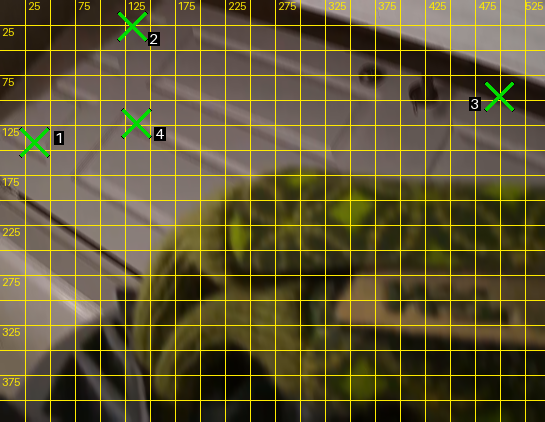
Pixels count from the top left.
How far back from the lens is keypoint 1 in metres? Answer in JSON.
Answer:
{"result_m": 1.35}
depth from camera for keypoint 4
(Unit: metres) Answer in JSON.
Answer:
{"result_m": 1.34}
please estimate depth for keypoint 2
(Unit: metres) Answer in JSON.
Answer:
{"result_m": 1.51}
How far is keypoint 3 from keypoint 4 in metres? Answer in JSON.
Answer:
{"result_m": 0.94}
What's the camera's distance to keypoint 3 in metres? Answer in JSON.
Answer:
{"result_m": 1.31}
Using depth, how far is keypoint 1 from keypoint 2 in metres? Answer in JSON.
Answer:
{"result_m": 0.49}
